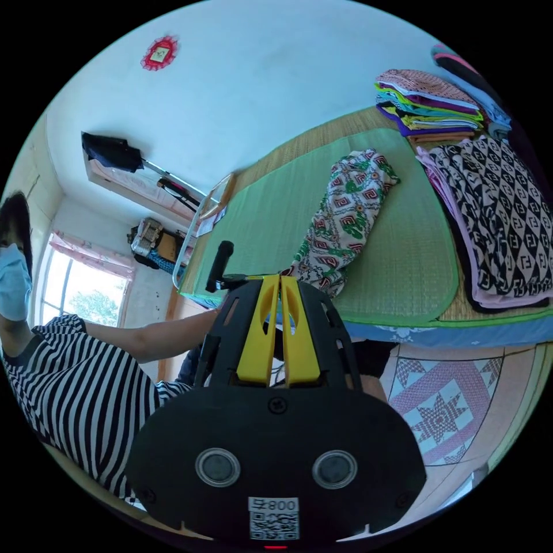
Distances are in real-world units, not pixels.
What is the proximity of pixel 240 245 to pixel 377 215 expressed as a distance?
623mm

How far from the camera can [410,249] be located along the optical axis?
0.976 ft

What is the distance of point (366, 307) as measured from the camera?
1.085 ft

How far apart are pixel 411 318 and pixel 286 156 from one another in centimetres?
98.2

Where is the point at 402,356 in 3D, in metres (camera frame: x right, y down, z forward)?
(0.644, 0.388, 0.635)

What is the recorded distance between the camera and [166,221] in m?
2.22

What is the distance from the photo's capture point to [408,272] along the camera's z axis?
11.37 inches

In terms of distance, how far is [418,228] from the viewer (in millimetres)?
292

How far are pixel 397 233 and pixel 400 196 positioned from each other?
13.0cm

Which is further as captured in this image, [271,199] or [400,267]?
[271,199]

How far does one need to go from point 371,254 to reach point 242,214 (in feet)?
2.52

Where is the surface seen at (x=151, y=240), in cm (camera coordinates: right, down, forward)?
(-209.7, -66.8, 214.7)

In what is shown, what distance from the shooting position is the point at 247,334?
0.242ft

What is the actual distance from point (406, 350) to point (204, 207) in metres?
1.84

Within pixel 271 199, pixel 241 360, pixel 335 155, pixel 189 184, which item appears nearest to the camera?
pixel 241 360

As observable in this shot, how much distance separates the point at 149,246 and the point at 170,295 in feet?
4.64

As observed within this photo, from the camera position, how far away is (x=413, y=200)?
31.2 centimetres

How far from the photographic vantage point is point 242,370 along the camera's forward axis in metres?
0.06

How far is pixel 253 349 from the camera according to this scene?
68 millimetres

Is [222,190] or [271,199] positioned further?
[222,190]

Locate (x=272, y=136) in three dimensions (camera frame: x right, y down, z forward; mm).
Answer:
(-34, -960, 819)

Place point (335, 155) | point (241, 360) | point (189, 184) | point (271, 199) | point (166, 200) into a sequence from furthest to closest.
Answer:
point (166, 200)
point (189, 184)
point (271, 199)
point (335, 155)
point (241, 360)

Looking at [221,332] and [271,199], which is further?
[271,199]
